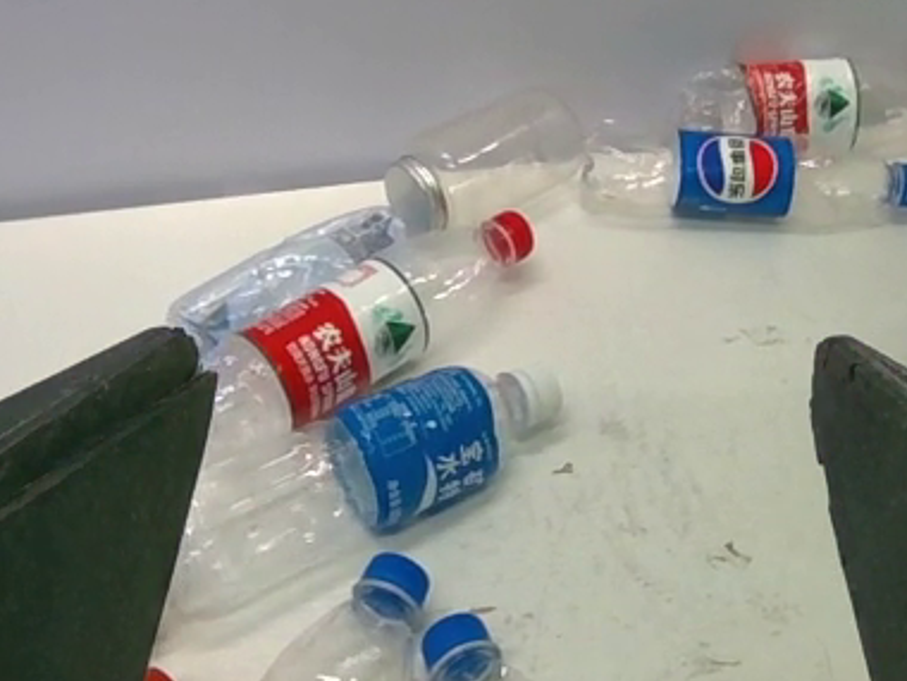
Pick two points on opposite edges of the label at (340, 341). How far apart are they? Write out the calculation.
Actual span ≈ 8.4 cm
Edges: (279, 376), (414, 299)
Span in pixels = √((414 − 279)² + (376 − 299)²) = 155 px
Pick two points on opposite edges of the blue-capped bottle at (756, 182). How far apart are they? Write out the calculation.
Actual span ≈ 5.5 cm
Edges: (754, 220), (759, 137)
Span in pixels = √((759 − 754)² + (220 − 137)²) = 83 px
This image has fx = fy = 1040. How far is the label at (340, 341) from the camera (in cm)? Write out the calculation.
Distance from the camera = focal length × actual span / span in pixels = 1040 × 8.4 / 155 = 56.4 cm
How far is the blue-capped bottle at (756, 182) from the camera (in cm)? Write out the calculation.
Distance from the camera = focal length × actual span / span in pixels = 1040 × 5.5 / 83 = 68.9 cm
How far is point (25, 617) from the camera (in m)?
0.098
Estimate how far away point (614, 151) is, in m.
0.738
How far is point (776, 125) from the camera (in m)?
0.735
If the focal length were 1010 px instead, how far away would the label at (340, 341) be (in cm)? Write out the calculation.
Distance from the camera = focal length × actual span / span in pixels = 1010 × 8.4 / 155 = 54.7 cm
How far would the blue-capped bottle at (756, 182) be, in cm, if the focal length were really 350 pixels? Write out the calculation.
Distance from the camera = focal length × actual span / span in pixels = 350 × 5.5 / 83 = 23.2 cm
